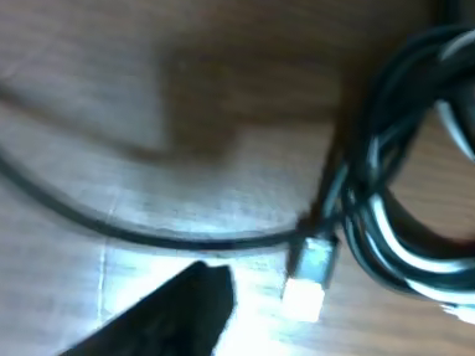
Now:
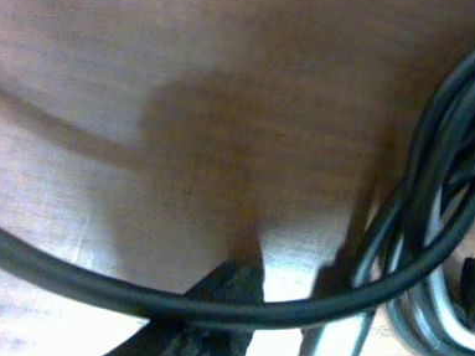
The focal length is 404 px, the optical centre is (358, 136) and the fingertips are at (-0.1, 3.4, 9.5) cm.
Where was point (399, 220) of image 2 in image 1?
[354, 170]
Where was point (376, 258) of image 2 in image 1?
[339, 201]
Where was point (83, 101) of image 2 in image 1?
[103, 95]
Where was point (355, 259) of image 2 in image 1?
[323, 200]
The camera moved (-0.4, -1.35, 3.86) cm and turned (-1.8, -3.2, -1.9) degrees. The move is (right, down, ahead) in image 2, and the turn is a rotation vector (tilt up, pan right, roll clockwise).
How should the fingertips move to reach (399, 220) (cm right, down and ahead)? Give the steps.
Match in image 1: (354, 170)
Lens distortion: small
Corrected for the turn = (354, 170) rotated by (1.8, 3.2, 1.9) degrees = (376, 157)
Parallax in y = 157 - 220 = -63 px
Pixels from centre = 157 - 136 = 21 px
Depth = (focal length · move down - pixels from centre · move ahead) / parallax = (404 · (-1.35) - 21 · 3.86) / (-63) = (-545.4 - 81.06) / (-63) = -626.46 / (-63) = 9.9 cm
Right of the camera = (x - centre x) · depth / focal length = (399 - 358) · 9.9 / 404 = 1.0 cm
Down from the camera = (y - centre y) · depth / focal length = (220 - 136) · 9.9 / 404 = 2.1 cm
Offset = (right, down, depth) - fingertips = (1.0, 2.1, 9.9) - (-0.1, 3.4, 9.5) = (1.1, -1.3, 0.4) cm
Is that point where the fingertips would close? maybe
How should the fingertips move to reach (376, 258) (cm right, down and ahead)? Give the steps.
Match in image 1: (339, 201)
Lens distortion: small
Corrected for the turn = (339, 201) rotated by (1.8, 3.2, 1.9) degrees = (360, 188)
Parallax in y = 188 - 258 = -70 px
Pixels from centre = 188 - 136 = 52 px
Depth = (focal length · move down - pixels from centre · move ahead) / parallax = (404 · (-1.35) - 52 · 3.86) / (-70) = (-545.4 - 200.72) / (-70) = -746.12 / (-70) = 10.7 cm
Right of the camera = (x - centre x) · depth / focal length = (376 - 358) · 10.7 / 404 = 0.5 cm
Down from the camera = (y - centre y) · depth / focal length = (258 - 136) · 10.7 / 404 = 3.2 cm
Offset = (right, down, depth) - fingertips = (0.5, 3.2, 10.7) - (-0.1, 3.4, 9.5) = (0.6, -0.2, 1.2) cm
Is that point where the fingertips would close? maybe
